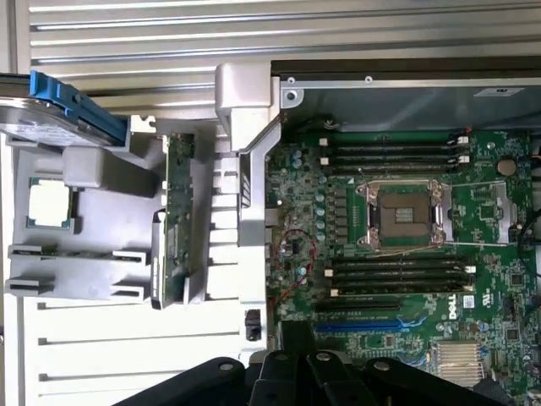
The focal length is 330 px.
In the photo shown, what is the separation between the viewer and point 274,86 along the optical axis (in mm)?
212

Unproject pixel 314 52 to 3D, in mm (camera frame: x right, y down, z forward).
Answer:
(53, -180, 387)

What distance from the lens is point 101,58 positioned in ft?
1.258

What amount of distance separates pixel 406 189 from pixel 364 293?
0.394ft

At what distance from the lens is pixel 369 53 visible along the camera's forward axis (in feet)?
1.277

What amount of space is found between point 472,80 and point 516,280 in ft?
0.832

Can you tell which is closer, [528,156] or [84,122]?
[84,122]

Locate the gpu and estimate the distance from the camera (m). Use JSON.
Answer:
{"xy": [178, 220], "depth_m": 0.312}

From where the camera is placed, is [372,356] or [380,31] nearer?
[372,356]

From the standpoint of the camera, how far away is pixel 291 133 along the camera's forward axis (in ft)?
1.160

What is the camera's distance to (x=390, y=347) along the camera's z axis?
0.353 m

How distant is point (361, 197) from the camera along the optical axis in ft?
1.176

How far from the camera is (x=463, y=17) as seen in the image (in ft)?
1.286

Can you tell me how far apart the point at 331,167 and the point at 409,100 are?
4.73 inches

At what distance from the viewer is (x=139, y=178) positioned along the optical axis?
12.46 inches

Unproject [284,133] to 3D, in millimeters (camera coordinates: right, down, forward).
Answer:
(15, -78, 352)

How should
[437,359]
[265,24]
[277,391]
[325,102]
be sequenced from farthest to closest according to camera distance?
[265,24]
[437,359]
[325,102]
[277,391]

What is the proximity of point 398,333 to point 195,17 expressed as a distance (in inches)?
16.68
